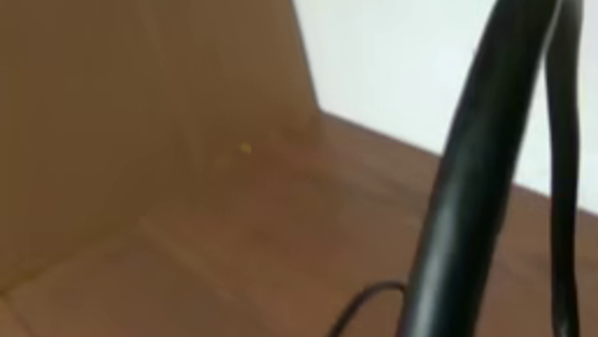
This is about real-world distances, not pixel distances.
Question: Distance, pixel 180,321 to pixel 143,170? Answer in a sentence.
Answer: The estimated distance from pixel 143,170 to pixel 180,321 is 11.5 inches.

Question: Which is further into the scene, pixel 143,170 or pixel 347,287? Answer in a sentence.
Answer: Seen from the camera, of pixel 143,170 and pixel 347,287 the further one is pixel 143,170.

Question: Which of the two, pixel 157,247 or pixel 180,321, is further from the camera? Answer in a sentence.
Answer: Of pixel 157,247 and pixel 180,321, the camera is farther from pixel 157,247.

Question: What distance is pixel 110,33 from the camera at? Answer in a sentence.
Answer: Measured from the camera, pixel 110,33 is 39.7 inches away.

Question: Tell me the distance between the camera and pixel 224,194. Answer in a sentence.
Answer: The distance between the lens and pixel 224,194 is 42.6 inches.

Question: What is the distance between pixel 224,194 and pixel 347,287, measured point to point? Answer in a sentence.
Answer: The actual distance between pixel 224,194 and pixel 347,287 is close to 11.9 inches.

